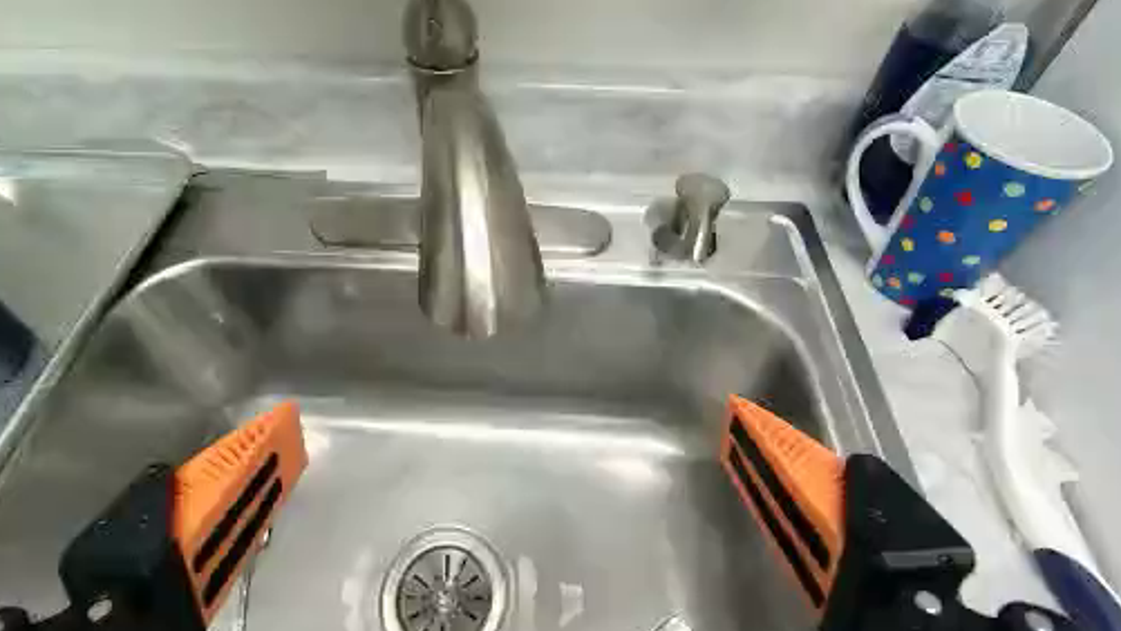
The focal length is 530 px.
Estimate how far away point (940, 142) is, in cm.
34.2
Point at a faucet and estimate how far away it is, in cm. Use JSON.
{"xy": [479, 262], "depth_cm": 28.0}
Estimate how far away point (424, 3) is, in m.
0.311
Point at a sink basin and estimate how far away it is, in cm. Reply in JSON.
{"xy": [535, 459], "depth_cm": 54.7}
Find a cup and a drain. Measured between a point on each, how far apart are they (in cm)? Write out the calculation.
Cup: pixel (1012, 157), depth ≈ 30.1 cm
Drain: pixel (446, 582), depth ≈ 48.4 cm
Difference across the image ≈ 48.7 cm
Depth difference = 48.4 − 30.1 = 18.3 cm
Distance = √(difference across the image² + depth difference²) = √(48.7² + 18.3²) = 52.0 cm
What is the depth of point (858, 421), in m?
0.355
